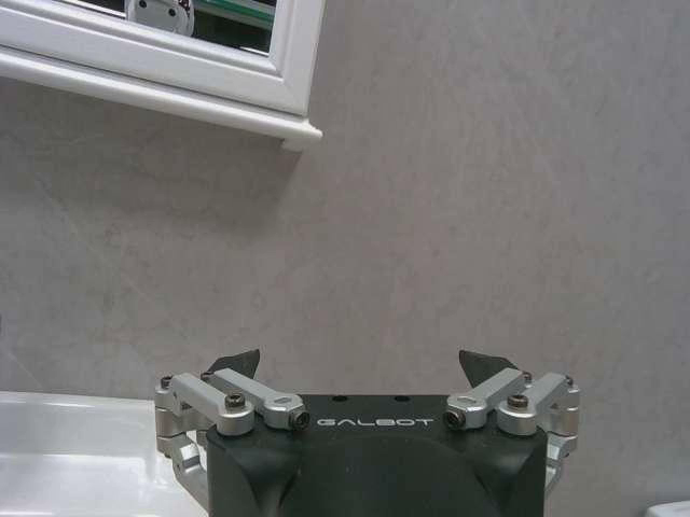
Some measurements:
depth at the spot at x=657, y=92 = 66 centimetres.
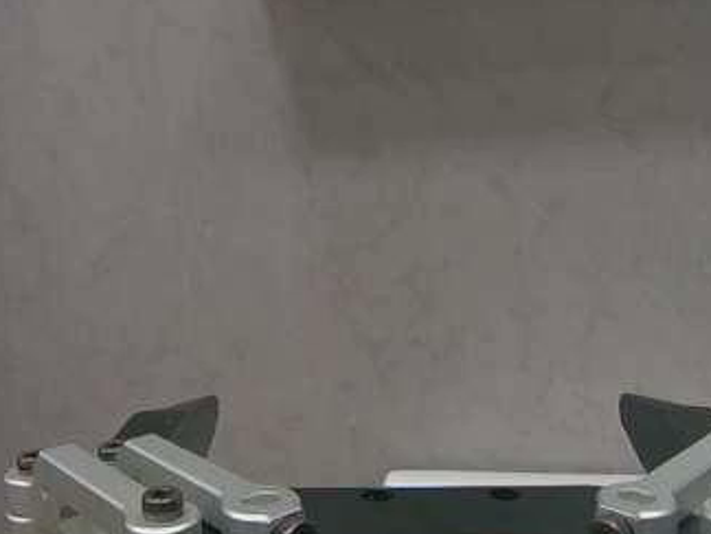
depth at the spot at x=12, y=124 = 65 centimetres.
